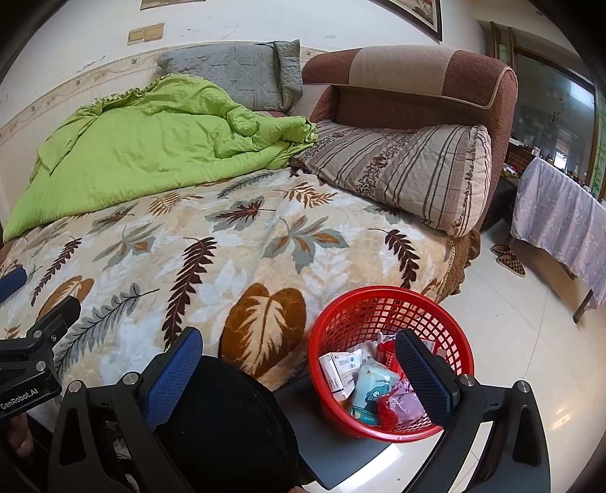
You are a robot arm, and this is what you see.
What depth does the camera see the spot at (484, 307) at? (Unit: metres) 0.837 metres
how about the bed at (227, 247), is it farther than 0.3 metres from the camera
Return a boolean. true
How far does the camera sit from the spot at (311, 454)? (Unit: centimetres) 26.4 centimetres
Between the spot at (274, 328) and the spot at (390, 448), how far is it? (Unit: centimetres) 29.4 centimetres
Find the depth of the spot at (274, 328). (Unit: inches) 10.9 inches
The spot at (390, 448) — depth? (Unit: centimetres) 27.6 centimetres
